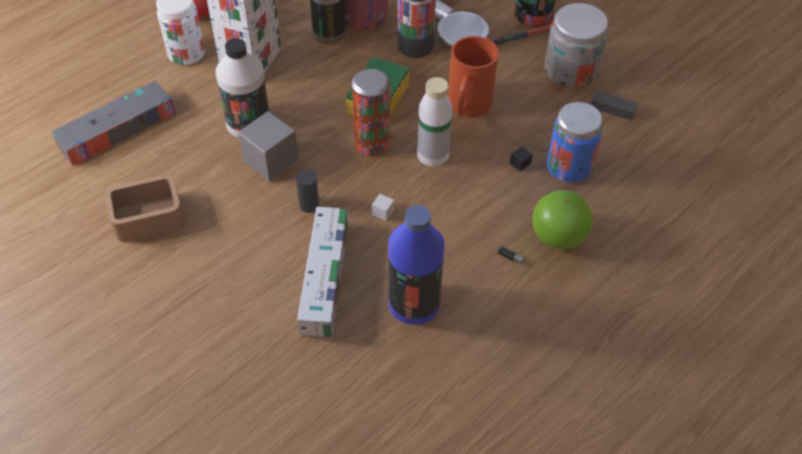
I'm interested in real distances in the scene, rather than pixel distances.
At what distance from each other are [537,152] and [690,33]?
0.390 meters

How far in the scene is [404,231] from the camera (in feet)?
3.640

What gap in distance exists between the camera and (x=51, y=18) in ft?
5.177

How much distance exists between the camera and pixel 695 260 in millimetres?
1289

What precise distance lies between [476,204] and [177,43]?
1.772ft

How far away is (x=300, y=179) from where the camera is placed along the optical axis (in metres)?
1.289

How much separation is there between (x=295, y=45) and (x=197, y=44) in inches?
6.31

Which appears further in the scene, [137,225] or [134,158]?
[134,158]

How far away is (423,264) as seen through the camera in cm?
111.6

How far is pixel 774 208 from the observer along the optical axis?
1346mm

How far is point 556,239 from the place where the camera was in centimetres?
125.5

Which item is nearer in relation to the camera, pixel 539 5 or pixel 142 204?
pixel 142 204

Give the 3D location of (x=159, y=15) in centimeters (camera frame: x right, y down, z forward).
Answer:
(-37.3, -32.7, 144.7)

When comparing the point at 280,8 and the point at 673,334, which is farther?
the point at 280,8

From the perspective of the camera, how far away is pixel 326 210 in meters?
1.288

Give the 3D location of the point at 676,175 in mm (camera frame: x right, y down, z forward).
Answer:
(407, -76, 1382)

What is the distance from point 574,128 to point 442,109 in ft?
0.605
